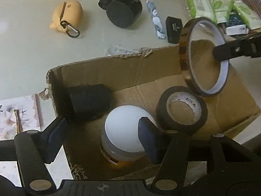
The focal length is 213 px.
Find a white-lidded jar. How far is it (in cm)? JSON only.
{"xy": [124, 134], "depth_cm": 19.4}
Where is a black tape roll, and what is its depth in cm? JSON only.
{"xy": [182, 111], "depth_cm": 28.6}
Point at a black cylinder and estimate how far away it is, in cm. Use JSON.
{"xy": [90, 101], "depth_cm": 24.9}
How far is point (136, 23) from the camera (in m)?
0.412
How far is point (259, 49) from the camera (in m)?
0.151
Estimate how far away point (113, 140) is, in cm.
18.9
